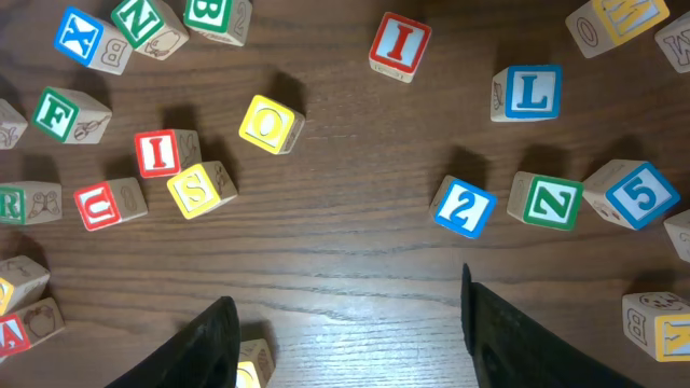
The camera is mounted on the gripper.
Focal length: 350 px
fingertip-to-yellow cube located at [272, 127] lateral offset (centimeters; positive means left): 4
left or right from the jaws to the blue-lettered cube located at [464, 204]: right
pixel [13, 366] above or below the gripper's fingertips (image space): below
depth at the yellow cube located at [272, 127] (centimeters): 22
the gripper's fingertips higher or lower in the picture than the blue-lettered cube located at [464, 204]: lower
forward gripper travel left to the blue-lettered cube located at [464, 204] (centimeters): 12
